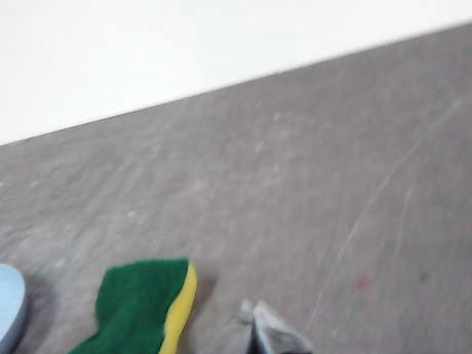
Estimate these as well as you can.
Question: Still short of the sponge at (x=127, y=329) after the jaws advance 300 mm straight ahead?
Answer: no

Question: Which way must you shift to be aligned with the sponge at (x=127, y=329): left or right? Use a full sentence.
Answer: From the hand's current position, the sponge at (x=127, y=329) is to the left.

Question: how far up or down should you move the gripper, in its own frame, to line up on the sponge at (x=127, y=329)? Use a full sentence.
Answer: In the eye-in-hand camera, the up/down gap between the gripper's aim and the sponge at (x=127, y=329) is 89 mm down.

